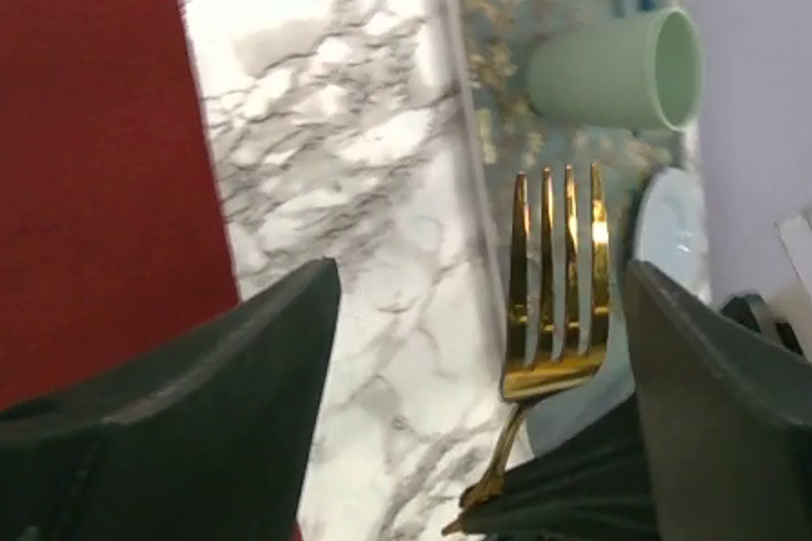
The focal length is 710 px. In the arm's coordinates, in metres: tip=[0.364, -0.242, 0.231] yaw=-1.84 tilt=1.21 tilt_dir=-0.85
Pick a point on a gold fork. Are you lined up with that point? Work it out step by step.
Gold fork: at (551, 373)
Where the gripper would land if lowered straight down: (44, 244)
Gap right in the image ~ 0.035 m
Gap up in the image ~ -0.027 m
Image right, in the arm's axes = (cos(yaw), sin(yaw)) = (cos(-1.84), sin(-1.84)) = (-0.266, -0.964)
Image up, in the arm's axes = (-sin(yaw), cos(yaw)) = (0.964, -0.266)
Move = gap right * image right + gap up * image up = 0.035 * (-0.266, -0.964) + (-0.027) * (0.964, -0.266) = (-0.035, -0.027) m
New position = tip + move = (0.364, -0.242) + (-0.035, -0.027) = (0.329, -0.269) m
Distance to move = sqrt((-0.035)**2 + (-0.027)**2) = 0.044 m
Lined up (within 0.02 m)? 0.044 >= 0.02, so no
